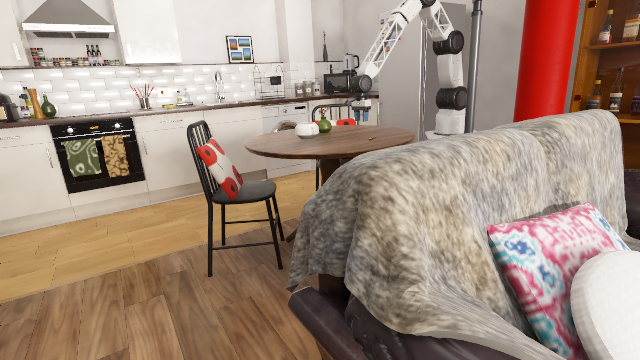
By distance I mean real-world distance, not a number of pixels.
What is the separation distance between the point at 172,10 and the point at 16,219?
7.638ft

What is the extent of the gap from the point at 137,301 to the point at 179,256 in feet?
1.570

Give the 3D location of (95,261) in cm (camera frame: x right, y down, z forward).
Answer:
(-151.5, 55.0, 224.5)

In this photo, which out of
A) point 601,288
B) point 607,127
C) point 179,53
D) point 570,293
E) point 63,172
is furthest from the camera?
point 179,53

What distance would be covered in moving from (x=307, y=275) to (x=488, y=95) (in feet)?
9.750

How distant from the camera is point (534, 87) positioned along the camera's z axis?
210.6 cm

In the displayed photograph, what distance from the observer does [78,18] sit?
283.6cm

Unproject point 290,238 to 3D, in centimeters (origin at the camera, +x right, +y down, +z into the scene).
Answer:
(-20.4, 40.5, 230.1)

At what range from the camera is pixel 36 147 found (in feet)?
8.865

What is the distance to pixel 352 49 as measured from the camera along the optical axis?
4659 millimetres

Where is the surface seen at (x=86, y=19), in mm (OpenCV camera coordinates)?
(-2007, -1379, 2859)

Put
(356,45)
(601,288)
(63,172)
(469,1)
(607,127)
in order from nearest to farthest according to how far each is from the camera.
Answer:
1. (601,288)
2. (607,127)
3. (63,172)
4. (469,1)
5. (356,45)

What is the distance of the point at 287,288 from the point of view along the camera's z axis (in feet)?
3.018

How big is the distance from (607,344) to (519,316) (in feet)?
0.575

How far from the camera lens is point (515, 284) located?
0.722 metres

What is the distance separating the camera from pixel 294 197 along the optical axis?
3273 mm

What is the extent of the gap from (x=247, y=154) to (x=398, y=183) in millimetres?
3179

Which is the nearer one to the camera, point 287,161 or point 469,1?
point 469,1

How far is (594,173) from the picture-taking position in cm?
104.7

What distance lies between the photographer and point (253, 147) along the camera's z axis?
182.9cm

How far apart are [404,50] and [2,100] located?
3.369 m

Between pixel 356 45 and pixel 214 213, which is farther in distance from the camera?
pixel 356 45

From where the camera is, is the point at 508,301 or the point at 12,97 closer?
the point at 508,301
